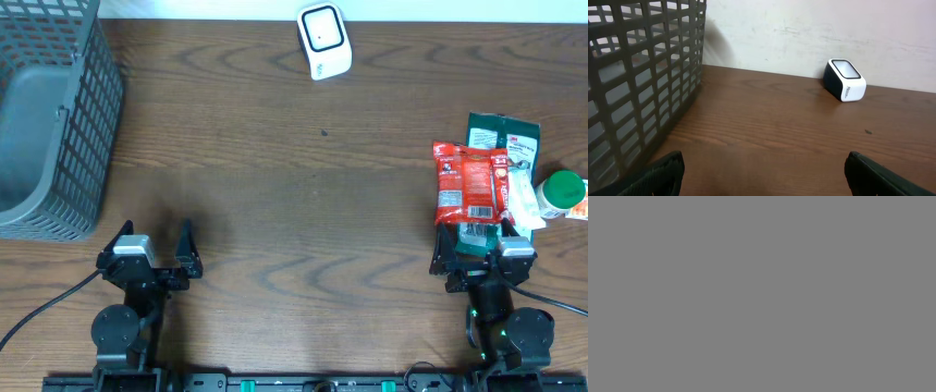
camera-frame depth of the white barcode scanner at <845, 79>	19.1 inches
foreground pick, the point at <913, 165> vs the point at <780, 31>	the point at <913, 165>
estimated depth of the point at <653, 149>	11.0 inches
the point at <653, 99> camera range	9.1 inches
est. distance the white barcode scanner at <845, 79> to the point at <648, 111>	18.1 inches
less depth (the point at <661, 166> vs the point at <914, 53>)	the point at <661, 166>
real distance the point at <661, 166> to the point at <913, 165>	17.0 inches
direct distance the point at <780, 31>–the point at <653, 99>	17.0 inches
